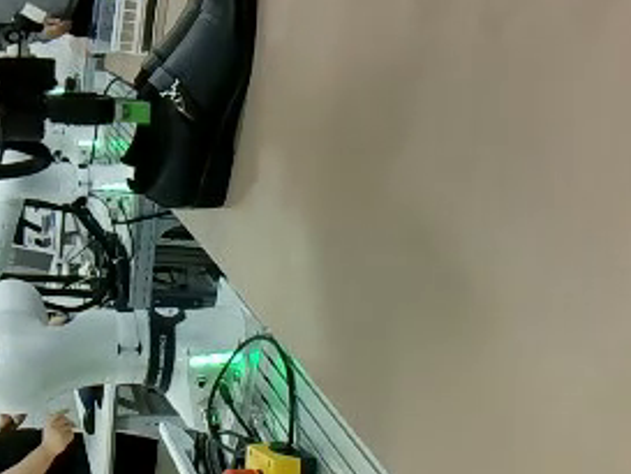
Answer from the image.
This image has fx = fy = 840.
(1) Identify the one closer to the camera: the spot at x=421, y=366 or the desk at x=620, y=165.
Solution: the desk at x=620, y=165
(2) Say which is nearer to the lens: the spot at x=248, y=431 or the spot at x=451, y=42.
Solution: the spot at x=451, y=42
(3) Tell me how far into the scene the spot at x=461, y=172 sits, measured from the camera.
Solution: around 46.7 centimeters
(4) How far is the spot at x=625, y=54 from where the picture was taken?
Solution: around 34.4 centimeters
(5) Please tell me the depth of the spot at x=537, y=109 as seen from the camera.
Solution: around 40.3 centimeters
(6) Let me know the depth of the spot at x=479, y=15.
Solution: around 45.7 centimeters
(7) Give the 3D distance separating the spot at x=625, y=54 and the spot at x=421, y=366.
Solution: around 22.5 centimeters
